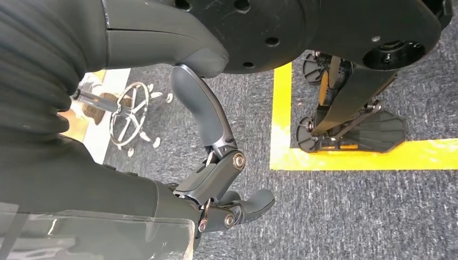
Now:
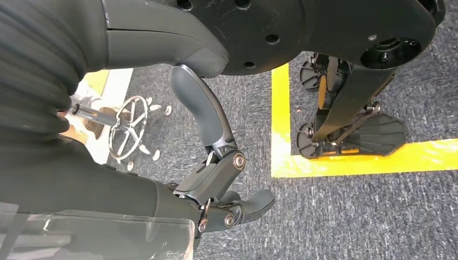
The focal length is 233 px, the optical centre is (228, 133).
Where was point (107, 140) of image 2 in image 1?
[108, 125]
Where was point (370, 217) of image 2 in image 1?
[364, 212]
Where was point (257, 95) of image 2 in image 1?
[259, 86]
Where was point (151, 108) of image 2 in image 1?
[152, 95]
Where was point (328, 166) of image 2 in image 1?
[326, 160]
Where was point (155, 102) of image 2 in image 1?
[156, 89]
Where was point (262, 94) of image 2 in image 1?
[264, 85]
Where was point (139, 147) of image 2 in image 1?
[139, 134]
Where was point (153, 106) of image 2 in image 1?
[154, 94]
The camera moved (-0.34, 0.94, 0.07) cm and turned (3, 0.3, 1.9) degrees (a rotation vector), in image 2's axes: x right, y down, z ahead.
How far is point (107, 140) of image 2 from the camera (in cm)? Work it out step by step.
Match in image 1: (108, 125)
Lens distortion: small
Corrected for the turn = (108, 125) rotated by (-3, -0.3, -1.9) degrees = (106, 141)
Disparity in x = 106 - 107 = -1 px, too small to triangulate
Depth: about 133.3 cm
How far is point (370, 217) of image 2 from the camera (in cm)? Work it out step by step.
Match in image 1: (364, 212)
Lens distortion: small
Corrected for the turn = (364, 212) rotated by (-3, -0.3, -1.9) degrees = (368, 221)
Disparity in y = 221 - 217 = 4 px, too small to triangulate
Depth: about 54.3 cm
